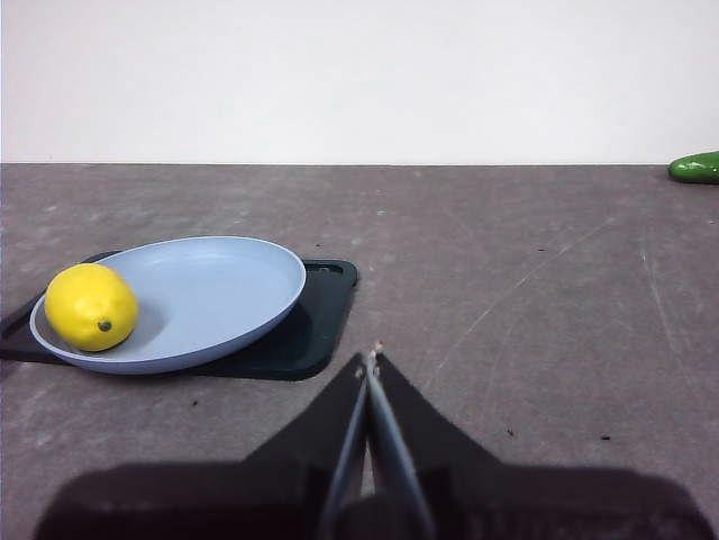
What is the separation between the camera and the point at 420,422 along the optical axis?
9.2 cm

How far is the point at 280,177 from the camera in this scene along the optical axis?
2.452ft

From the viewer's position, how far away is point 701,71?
26.86 inches

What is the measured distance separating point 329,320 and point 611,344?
0.683 feet

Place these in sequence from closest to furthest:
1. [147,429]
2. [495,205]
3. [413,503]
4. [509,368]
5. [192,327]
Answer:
[413,503] < [147,429] < [509,368] < [192,327] < [495,205]

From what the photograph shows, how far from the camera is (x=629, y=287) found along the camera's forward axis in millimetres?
436

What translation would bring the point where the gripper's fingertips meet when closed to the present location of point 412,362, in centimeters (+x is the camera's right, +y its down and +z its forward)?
(3.0, 3.7, 23.3)

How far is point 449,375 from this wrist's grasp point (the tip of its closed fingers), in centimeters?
23.1

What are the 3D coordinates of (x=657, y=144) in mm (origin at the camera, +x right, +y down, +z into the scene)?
(415, -178, 731)

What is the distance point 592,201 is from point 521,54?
0.24m

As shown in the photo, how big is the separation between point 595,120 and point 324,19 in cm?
41.1

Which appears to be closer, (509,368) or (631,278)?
(509,368)

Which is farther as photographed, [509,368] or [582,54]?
[582,54]

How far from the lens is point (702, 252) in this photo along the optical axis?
1.604 feet

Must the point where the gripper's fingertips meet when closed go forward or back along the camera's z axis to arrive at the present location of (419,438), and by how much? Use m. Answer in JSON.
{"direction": "back", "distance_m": 0.036}

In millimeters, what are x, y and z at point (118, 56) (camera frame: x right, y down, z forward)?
(-377, -319, 768)

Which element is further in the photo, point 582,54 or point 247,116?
point 247,116

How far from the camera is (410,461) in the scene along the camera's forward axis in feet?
0.26

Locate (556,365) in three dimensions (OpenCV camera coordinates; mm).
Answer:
(129, 66, 349)

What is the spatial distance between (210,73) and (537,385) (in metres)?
0.67

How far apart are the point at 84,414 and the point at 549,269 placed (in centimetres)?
38.9

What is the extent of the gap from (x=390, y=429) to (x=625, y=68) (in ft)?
2.48

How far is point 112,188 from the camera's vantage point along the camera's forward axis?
0.72m

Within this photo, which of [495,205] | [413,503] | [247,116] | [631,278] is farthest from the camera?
[247,116]

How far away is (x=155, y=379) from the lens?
35.0cm

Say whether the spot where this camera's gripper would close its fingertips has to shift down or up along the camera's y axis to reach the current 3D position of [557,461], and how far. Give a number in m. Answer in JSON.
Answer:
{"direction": "down", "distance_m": 0.076}

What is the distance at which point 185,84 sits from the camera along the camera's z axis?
0.78 m
